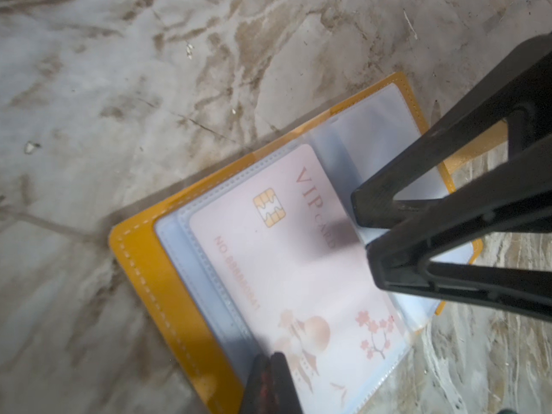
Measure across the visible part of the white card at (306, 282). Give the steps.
True size: about 8.5 cm
Opposite edges: (246, 180), (366, 384)
Size in the image = sqrt((366 - 246)^2 + (384 - 180)^2) = 237 px
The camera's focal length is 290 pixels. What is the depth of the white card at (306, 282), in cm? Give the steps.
Distance = focal length * true size / size in the image = 290 * 8.5 / 237 = 10.4 cm
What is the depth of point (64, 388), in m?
0.081
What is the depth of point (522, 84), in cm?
9.0
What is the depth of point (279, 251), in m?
0.103
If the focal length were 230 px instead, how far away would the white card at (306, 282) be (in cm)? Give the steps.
Distance = focal length * true size / size in the image = 230 * 8.5 / 237 = 8.2 cm
